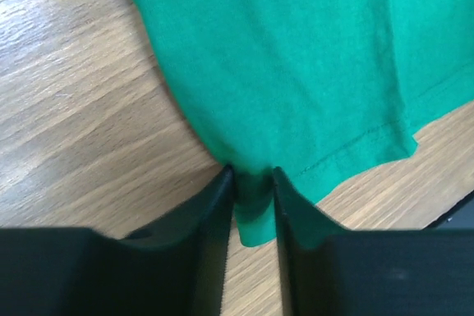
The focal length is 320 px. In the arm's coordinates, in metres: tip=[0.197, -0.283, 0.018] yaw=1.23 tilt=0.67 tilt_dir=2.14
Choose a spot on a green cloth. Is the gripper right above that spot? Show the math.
Green cloth: at (309, 48)
Spot straight below the gripper: (249, 171)
Error right in the image ≈ 0.031 m
Error up in the image ≈ 0.054 m
Image right, in the arm's axes = (cos(yaw), sin(yaw)) = (cos(1.23), sin(1.23)) = (0.334, 0.942)
Image up, in the arm's axes = (-sin(yaw), cos(yaw)) = (-0.942, 0.334)
Move = error right × image right + error up × image up = 0.031 × (0.334, 0.942) + 0.054 × (-0.942, 0.334) = (-0.041, 0.047) m
Goal = tip + move = (0.197, -0.283) + (-0.041, 0.047) = (0.156, -0.236) m
Length of the move = √((-0.041)² + 0.047²) = 0.062 m
Lined up (within 0.02 m)? 0.062 ≥ 0.02, so no
